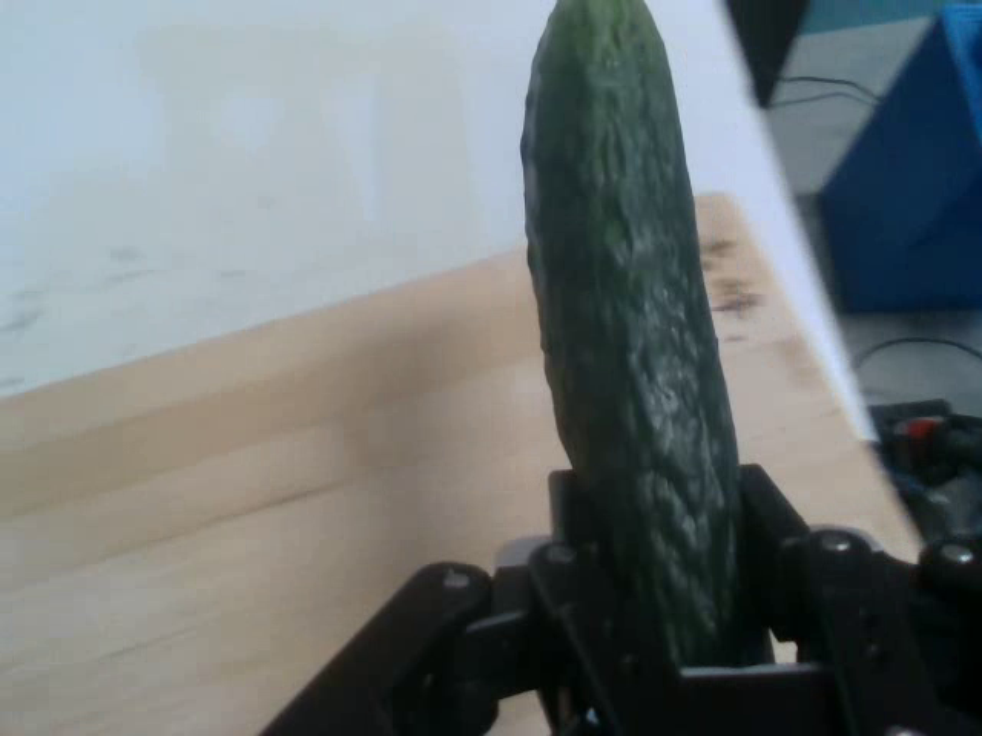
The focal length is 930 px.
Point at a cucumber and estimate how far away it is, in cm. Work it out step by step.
Pixel: (625, 318)
Edges: (543, 350), (711, 320)
Size in pixels = √((711 - 543)² + (350 - 320)²) = 171 px
Actual size ≈ 2.9 cm
Depth = focal length × actual size / size in pixels = 930 × 2.9 / 171 = 15.8 cm
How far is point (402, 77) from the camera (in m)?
0.413
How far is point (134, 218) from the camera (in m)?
0.379
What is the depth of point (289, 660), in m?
0.315
